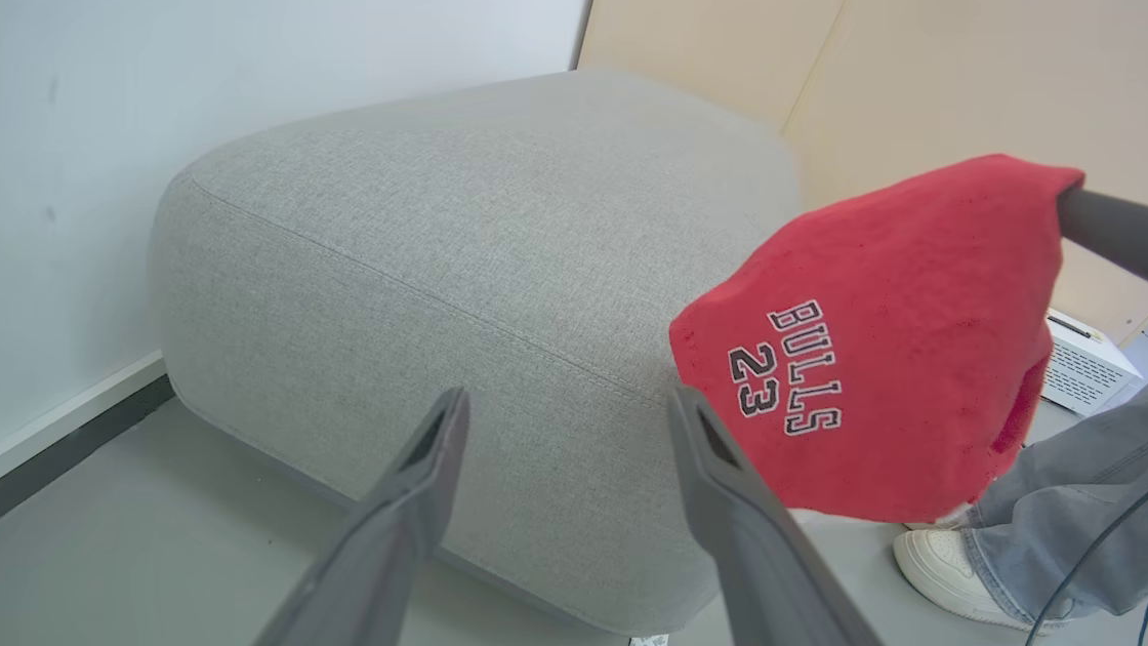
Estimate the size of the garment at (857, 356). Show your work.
Actual size: about 15.2 cm
Edges: (828, 513), (889, 187)
Apparent size = sqrt((889 - 828)^2 + (513 - 187)^2) = 332 px
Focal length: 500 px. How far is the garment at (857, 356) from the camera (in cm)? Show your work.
Distance = focal length * actual size / apparent size = 500 * 15.2 / 332 = 22.9 cm
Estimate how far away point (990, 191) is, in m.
0.191
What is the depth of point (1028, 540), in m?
0.614
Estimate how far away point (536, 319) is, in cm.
35.7
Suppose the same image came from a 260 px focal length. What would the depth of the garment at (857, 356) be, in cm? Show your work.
Distance = focal length * actual size / apparent size = 260 * 15.2 / 332 = 11.9 cm
